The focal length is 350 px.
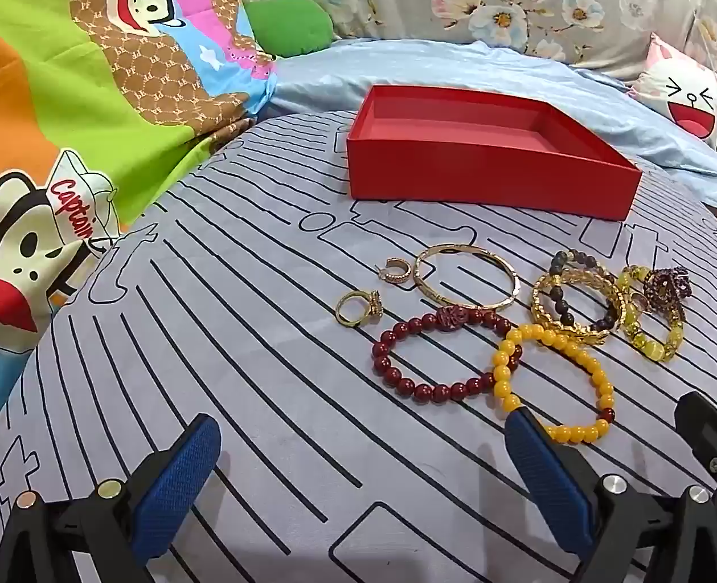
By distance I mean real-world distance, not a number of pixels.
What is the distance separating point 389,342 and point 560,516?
109 millimetres

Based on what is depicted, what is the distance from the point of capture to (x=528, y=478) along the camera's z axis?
0.088 m

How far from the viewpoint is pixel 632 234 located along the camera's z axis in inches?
8.97

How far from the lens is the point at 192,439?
9.4 cm

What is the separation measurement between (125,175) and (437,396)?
36.8cm

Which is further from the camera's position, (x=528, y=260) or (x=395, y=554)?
(x=528, y=260)

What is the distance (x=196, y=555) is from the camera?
92 millimetres

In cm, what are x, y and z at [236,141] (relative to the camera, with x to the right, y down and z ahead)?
(-16.0, -19.9, 41.0)

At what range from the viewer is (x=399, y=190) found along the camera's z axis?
0.251m

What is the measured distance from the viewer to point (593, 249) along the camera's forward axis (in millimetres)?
212

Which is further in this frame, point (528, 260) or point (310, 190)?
point (310, 190)

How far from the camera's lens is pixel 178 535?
9.7 cm

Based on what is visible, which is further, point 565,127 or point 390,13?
point 390,13

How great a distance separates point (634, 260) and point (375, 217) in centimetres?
20.2

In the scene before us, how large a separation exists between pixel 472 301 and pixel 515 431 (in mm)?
91

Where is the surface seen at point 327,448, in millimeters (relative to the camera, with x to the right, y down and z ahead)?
(-12, 61, 127)

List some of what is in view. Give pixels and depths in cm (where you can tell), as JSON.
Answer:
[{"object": "gold hoop earring", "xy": [396, 270]}, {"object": "bright cartoon-monkey quilt", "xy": [18, 129]}, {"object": "shallow red cardboard box", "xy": [490, 183], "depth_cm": 23.7}, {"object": "pale blue blanket", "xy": [473, 69], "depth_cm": 65.8}, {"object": "dark setting", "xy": [357, 308], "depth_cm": 18.2}, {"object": "thin plain gold bangle", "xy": [467, 277]}]

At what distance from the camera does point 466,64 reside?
722 millimetres
